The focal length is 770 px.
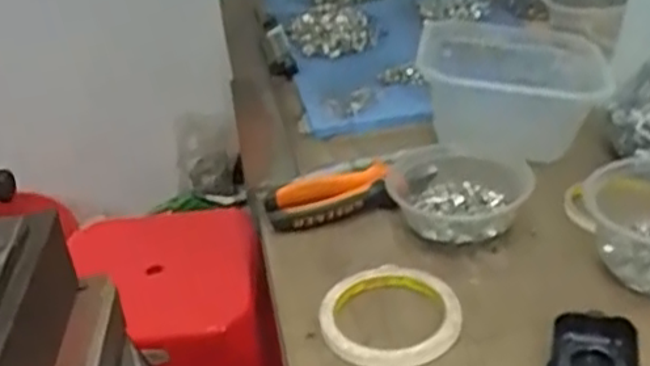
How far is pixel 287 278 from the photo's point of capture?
0.608 m

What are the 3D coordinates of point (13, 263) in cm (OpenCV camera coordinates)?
(-22.0, 5.7, 55.5)

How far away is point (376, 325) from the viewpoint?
21.25 inches

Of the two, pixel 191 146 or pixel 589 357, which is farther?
pixel 191 146

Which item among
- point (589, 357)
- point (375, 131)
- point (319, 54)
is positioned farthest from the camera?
point (319, 54)

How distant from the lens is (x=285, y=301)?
588 millimetres

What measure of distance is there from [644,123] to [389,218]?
0.755 ft

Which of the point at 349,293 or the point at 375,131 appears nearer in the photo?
the point at 349,293

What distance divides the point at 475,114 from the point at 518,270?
230 millimetres

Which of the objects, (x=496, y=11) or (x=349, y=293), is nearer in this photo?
(x=349, y=293)

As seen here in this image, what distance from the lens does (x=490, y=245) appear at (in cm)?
59.9

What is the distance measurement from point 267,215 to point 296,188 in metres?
0.034

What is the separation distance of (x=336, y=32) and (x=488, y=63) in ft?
0.690

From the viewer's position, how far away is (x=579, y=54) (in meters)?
0.757

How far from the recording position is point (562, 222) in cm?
61.9

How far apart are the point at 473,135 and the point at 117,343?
39.2 cm

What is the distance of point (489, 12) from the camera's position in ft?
3.294

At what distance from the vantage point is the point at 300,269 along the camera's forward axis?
2.002ft

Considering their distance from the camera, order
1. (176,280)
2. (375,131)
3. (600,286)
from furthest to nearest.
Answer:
(176,280)
(375,131)
(600,286)

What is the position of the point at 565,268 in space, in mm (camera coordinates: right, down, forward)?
(179, 64, 574)

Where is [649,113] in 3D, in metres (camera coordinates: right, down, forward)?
(0.274, -0.059, 0.646)

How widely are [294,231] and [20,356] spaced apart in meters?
0.231

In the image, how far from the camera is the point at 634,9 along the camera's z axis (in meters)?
0.674
